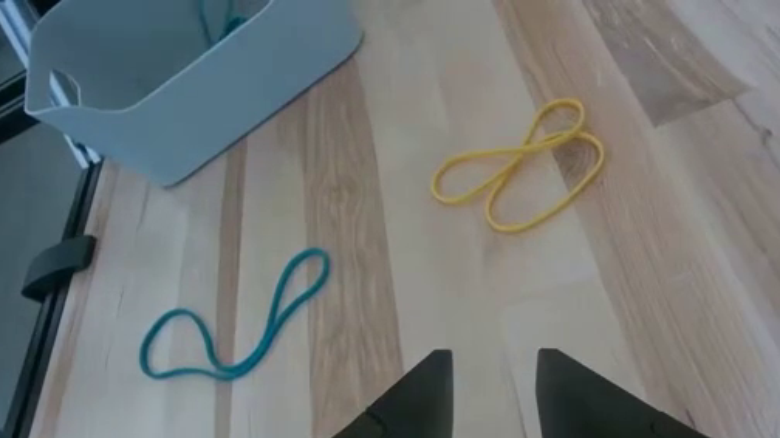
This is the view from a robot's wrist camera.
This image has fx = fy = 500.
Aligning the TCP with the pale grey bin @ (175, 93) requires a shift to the left.
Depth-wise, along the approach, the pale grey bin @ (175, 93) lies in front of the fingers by 21.1 centimetres.
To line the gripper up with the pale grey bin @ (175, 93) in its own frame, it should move 16.9 centimetres left and 5.7 centimetres up.
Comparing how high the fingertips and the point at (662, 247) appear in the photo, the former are lower.
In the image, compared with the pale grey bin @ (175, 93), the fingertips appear lower.
